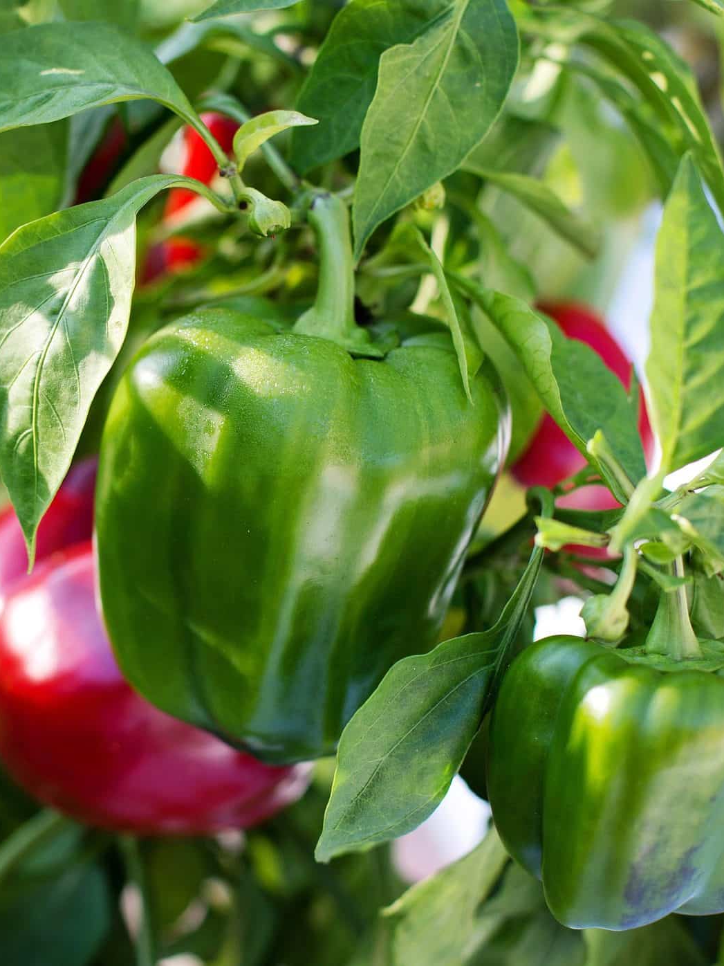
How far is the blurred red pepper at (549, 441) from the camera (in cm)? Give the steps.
Edges: (582, 305), (582, 510)
Physical size ≈ 9.7 cm
Size in the image = 510 - 305 = 205 px
Focal length ≈ 1130 px
Depth = focal length · physical size / size in the image = 1130 · 9.7 / 205 = 53.5 cm
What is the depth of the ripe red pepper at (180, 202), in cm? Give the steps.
Edges: (207, 112), (162, 278)
Physical size ≈ 8.2 cm
Size in the image = √((207 - 162)² + (278 - 112)²) = 172 px
Depth = focal length · physical size / size in the image = 1130 · 8.2 / 172 = 53.9 cm
